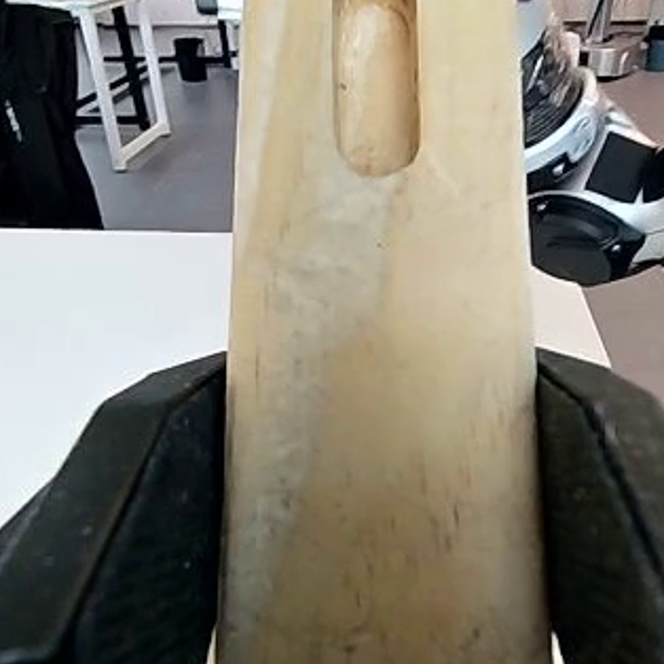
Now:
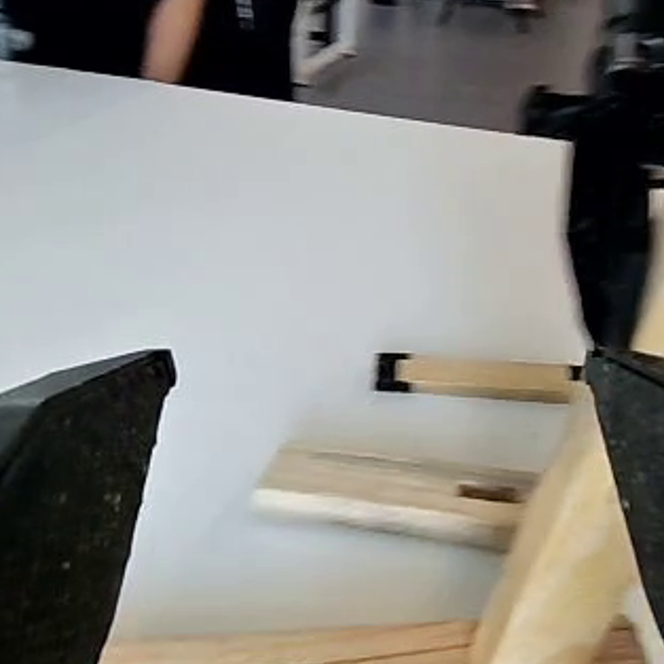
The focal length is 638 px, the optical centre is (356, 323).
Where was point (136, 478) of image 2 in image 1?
on the gripper
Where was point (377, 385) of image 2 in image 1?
hidden
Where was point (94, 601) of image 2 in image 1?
on the gripper
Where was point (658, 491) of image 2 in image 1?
on the gripper
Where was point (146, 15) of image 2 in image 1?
out of view
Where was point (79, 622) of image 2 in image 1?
on the gripper
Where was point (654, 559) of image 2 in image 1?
on the gripper
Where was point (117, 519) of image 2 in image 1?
on the gripper
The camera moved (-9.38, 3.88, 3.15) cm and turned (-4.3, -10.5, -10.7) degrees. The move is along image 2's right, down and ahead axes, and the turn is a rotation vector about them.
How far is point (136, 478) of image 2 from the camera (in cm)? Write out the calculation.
Same point in image 1: it moves with the camera, so can't triangulate
Depth ≈ 8.9 cm
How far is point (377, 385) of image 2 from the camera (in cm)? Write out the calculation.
Same point in image 1: hidden, so can't triangulate
Depth ≈ 36.1 cm
